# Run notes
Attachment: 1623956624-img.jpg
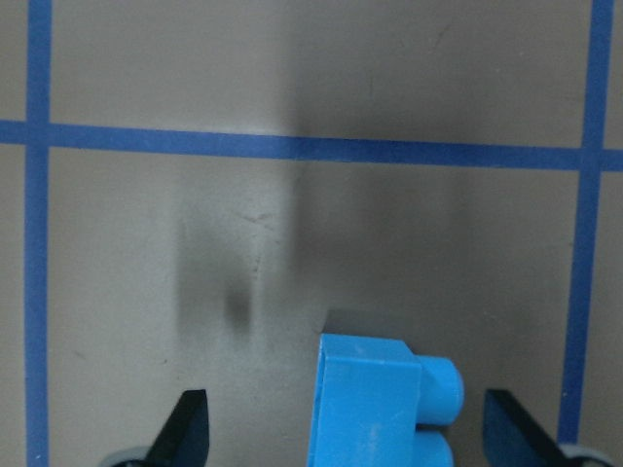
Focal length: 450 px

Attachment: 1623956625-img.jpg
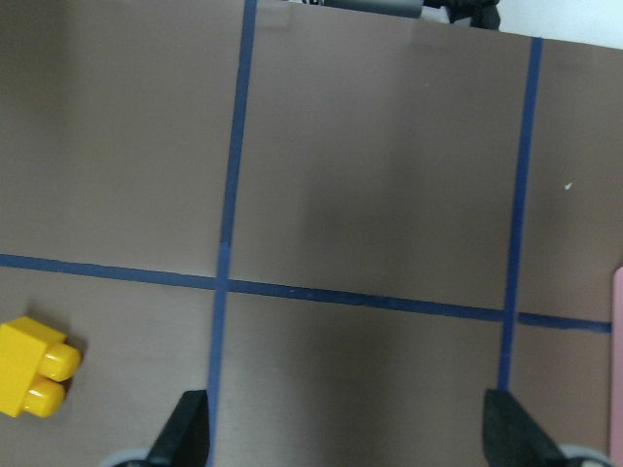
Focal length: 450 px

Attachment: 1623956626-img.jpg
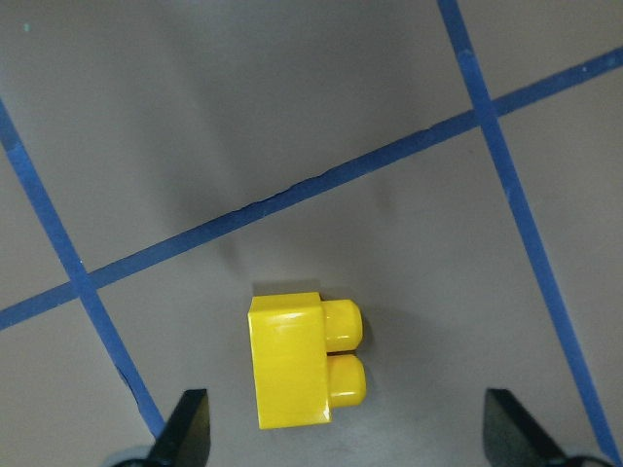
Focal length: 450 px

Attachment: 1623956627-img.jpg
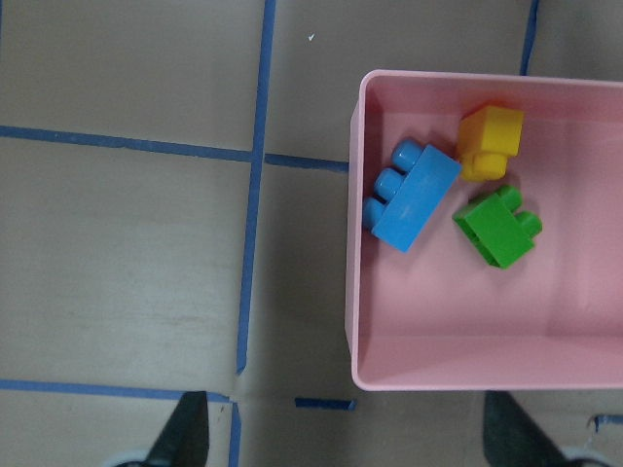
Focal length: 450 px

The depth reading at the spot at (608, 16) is 42.9 cm.
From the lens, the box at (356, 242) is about 33.9 cm away.
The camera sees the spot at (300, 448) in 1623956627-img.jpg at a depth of 45.4 cm.
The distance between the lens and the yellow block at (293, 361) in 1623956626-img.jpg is 22.3 cm.
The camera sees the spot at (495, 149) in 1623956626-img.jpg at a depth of 24.2 cm.
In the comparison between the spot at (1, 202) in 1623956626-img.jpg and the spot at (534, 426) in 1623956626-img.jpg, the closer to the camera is the spot at (534, 426) in 1623956626-img.jpg.
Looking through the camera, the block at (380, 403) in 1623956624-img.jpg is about 17.3 cm away.
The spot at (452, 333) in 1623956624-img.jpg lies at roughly 20.3 cm from the camera.
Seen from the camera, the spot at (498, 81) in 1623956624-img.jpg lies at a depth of 19.4 cm.
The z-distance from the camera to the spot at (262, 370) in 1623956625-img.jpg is 37.5 cm.
